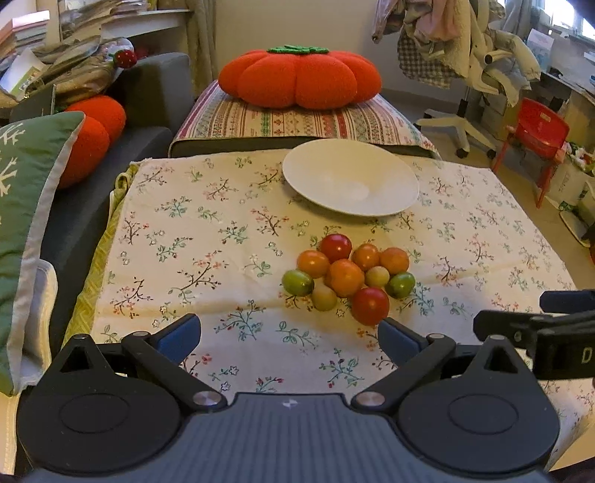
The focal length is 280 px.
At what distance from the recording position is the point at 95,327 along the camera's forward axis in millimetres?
257

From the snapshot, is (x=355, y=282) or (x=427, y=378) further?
(x=355, y=282)

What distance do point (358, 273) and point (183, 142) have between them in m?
0.40

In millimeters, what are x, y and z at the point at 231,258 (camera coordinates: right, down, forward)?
(-71, 5, 335)

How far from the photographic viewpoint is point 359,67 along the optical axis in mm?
461

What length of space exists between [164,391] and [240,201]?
0.36m

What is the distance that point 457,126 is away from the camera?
1.25 meters

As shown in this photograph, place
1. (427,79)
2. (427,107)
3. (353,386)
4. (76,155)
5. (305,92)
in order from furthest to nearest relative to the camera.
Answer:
(427,107) > (427,79) > (305,92) > (76,155) > (353,386)

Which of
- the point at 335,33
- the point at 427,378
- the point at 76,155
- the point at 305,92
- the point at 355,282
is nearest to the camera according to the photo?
the point at 427,378

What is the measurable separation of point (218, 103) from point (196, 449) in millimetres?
657

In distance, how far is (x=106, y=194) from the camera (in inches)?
14.80

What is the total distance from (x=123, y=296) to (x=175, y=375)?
0.27 metres

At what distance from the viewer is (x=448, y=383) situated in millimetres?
59

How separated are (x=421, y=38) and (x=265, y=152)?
97.4cm

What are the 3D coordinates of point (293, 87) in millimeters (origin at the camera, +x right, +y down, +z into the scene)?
(8, -310, 450)

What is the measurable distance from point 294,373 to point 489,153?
5.626 feet

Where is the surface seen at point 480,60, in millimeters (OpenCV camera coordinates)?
(867, -878, 788)

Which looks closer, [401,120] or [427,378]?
[427,378]

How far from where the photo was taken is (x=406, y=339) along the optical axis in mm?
104

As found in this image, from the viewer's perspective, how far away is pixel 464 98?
117.3 centimetres

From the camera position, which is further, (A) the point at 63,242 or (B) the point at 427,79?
(B) the point at 427,79

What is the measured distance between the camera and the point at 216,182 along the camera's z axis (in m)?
0.43

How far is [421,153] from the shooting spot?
0.51 m
